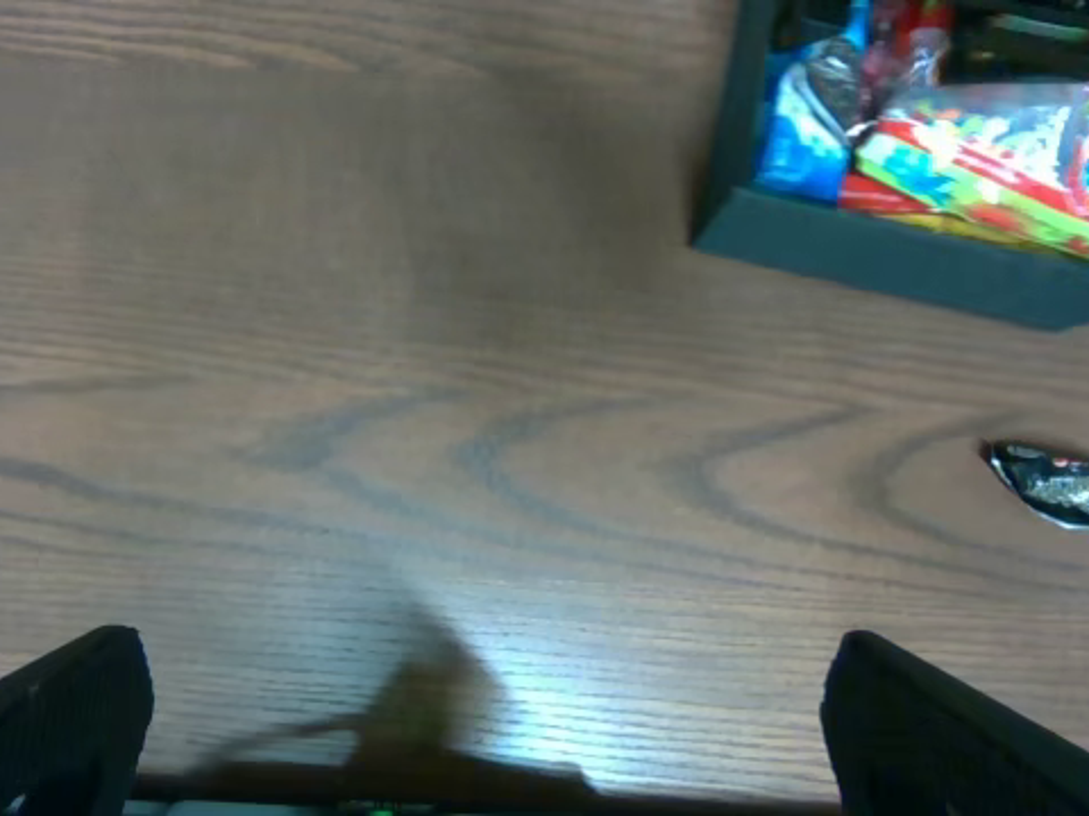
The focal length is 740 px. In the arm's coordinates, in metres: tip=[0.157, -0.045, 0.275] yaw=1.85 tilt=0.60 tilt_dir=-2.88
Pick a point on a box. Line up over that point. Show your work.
Box: at (774, 230)
Going straight down, the gripper lands at: (469, 553)
Gap right in the image ≈ 0.145 m
Gap up in the image ≈ 0.156 m
Image right, in the arm's axes = (cos(yaw), sin(yaw)) = (cos(1.85), sin(1.85)) = (-0.276, 0.961)
Image up, in the arm's axes = (-sin(yaw), cos(yaw)) = (-0.961, -0.276)
Move = gap right × image right + gap up × image up = 0.145 × (-0.276, 0.961) + 0.156 × (-0.961, -0.276) = (-0.190, 0.096) m
Goal = tip + move = (0.157, -0.045) + (-0.190, 0.096) = (-0.033, 0.051) m
Length of the move = √((-0.190)² + 0.096²) = 0.213 m
Lined up to begin with (within 0.02 m)? 0.213 ≥ 0.02, so no
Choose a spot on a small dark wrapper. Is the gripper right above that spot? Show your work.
Small dark wrapper: at (1067, 486)
Going straight down, the gripper lands at: (469, 553)
Gap right in the image ≈ 0.303 m
Gap up in the image ≈ 0.036 m
Image right, in the arm's axes = (cos(yaw), sin(yaw)) = (cos(1.85), sin(1.85)) = (-0.276, 0.961)
Image up, in the arm's axes = (-sin(yaw), cos(yaw)) = (-0.961, -0.276)
Move = gap right × image right + gap up × image up = 0.303 × (-0.276, 0.961) + 0.036 × (-0.961, -0.276) = (-0.118, 0.281) m
Goal = tip + move = (0.157, -0.045) + (-0.118, 0.281) = (0.039, 0.236) m
Length of the move = √((-0.118)² + 0.281²) = 0.305 m
Lined up (within 0.02 m)? 0.305 ≥ 0.02, so no
